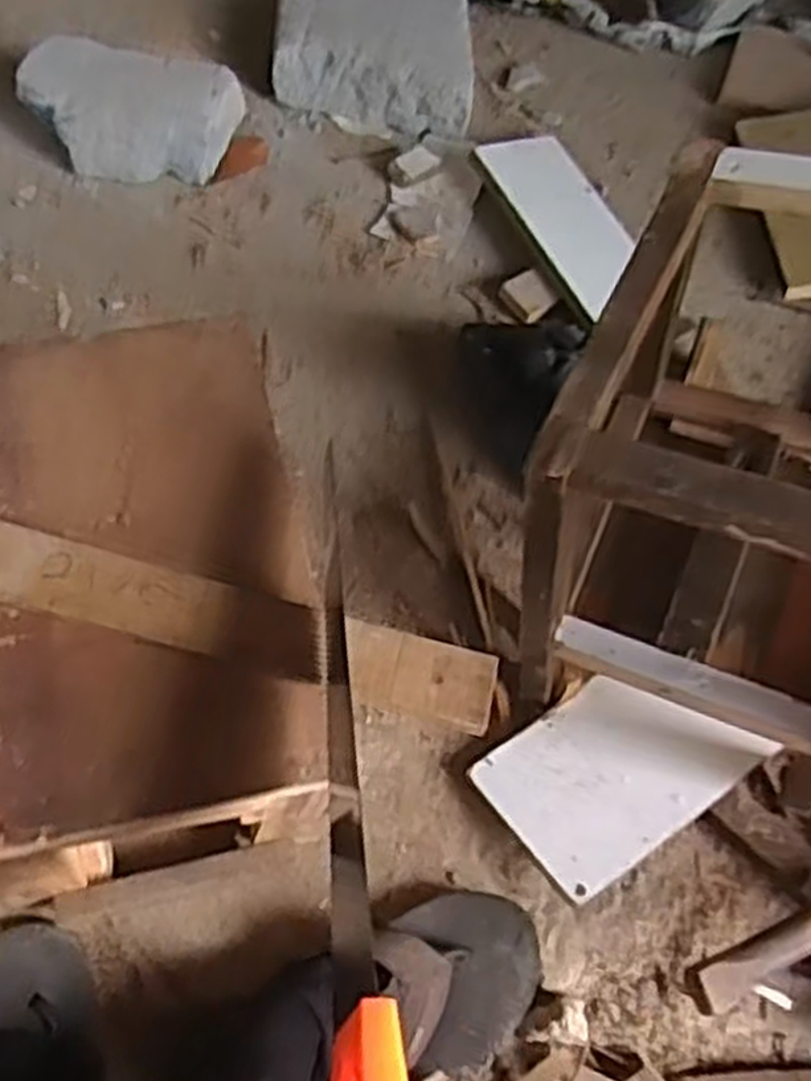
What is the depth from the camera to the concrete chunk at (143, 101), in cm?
99.1
